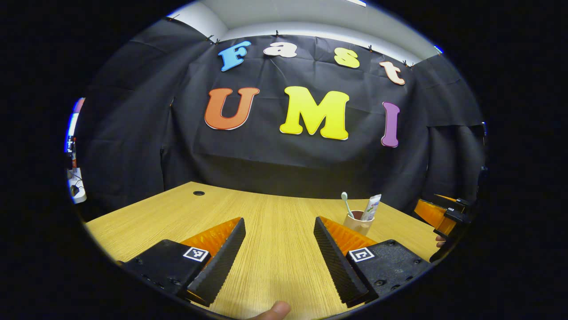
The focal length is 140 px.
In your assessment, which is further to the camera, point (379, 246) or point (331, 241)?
point (331, 241)

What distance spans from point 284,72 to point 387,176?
2.614 feet

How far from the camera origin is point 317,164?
23.74 inches

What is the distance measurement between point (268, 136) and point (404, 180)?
2.587ft

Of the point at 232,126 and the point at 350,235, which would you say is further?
the point at 232,126

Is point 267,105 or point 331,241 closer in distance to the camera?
point 331,241

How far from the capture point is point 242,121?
625mm

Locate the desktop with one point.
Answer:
[266, 222]

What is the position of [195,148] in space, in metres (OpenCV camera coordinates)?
(-0.453, -0.080, 0.630)

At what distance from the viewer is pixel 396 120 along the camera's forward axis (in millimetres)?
522

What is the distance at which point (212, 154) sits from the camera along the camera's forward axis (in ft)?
2.07

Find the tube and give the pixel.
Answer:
(370, 208)

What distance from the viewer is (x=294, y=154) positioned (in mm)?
603

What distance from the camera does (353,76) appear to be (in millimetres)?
534

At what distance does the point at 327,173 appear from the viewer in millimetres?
603

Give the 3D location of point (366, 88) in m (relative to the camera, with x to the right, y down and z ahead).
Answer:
(0.412, -0.410, 0.517)

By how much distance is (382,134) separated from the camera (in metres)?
0.55

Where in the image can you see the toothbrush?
[345, 198]

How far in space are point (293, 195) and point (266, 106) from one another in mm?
480

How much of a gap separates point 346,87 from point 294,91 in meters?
0.26
